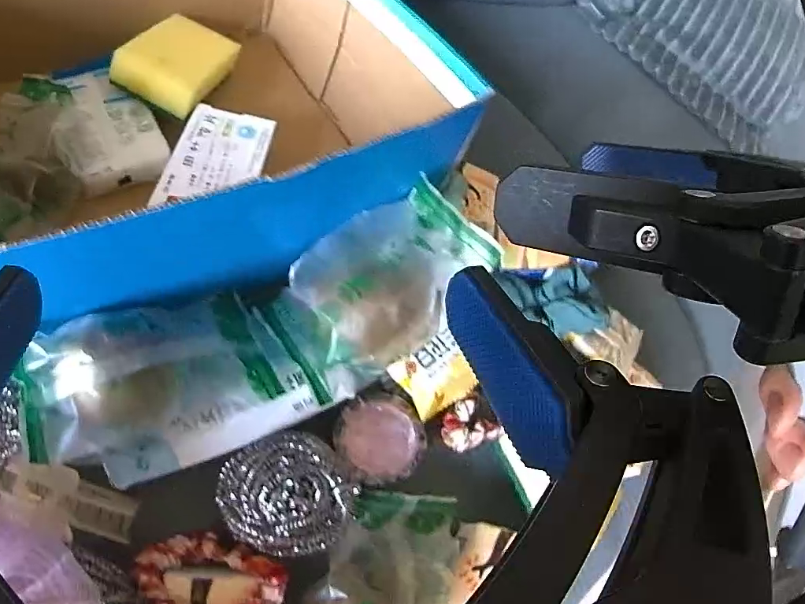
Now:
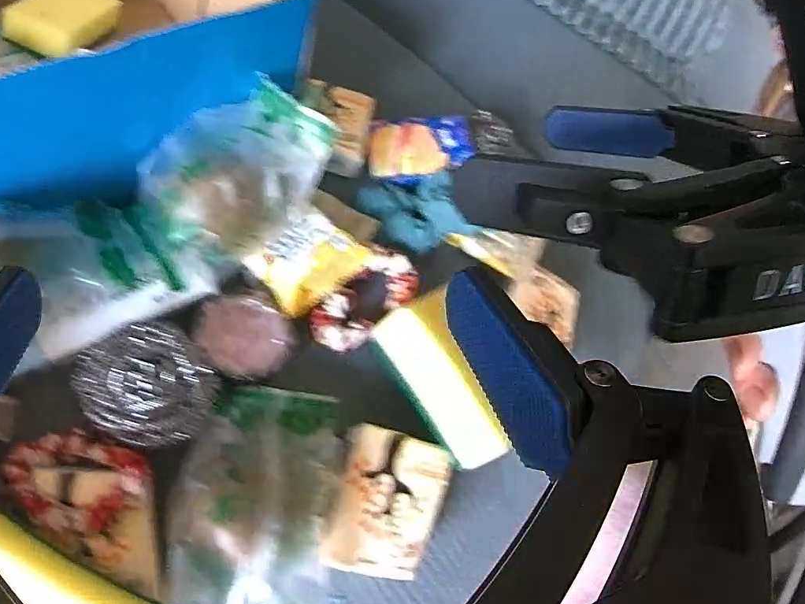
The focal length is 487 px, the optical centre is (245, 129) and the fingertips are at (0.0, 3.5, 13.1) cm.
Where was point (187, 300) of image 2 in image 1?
[329, 408]
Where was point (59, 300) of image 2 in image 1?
[197, 411]
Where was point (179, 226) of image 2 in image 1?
[335, 344]
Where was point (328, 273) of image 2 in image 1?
[462, 381]
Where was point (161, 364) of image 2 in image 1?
[310, 482]
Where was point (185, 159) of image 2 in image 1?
[346, 273]
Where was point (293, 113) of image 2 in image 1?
[456, 225]
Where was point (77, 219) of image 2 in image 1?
[216, 321]
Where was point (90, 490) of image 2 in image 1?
[225, 595]
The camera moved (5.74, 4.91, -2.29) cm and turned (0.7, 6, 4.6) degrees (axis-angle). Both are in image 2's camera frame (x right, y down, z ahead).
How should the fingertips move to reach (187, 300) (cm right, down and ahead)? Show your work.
Same point in image 1: (329, 408)
Lens distortion: too large to triangulate
Estimated depth: about 23.3 cm
Right of the camera: about -2.9 cm
Down from the camera: about 8.6 cm
From the fingertips = (right, down, depth) - fingertips = (-2.9, 8.6, 23.3) - (0.0, 3.5, 13.1) = (-2.9, 5.1, 10.2) cm
Between the fingers? no
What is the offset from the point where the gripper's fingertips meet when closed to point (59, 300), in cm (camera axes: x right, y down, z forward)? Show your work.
Same point in image 1: (197, 411)
Lens distortion: too large to triangulate
Estimated depth: about 20.9 cm
Right of the camera: about -8.8 cm
Down from the camera: about 8.1 cm
From the fingertips = (right, down, depth) - fingertips = (-8.8, 8.1, 20.9) - (0.0, 3.5, 13.1) = (-8.8, 4.6, 7.8) cm
Between the fingers? no
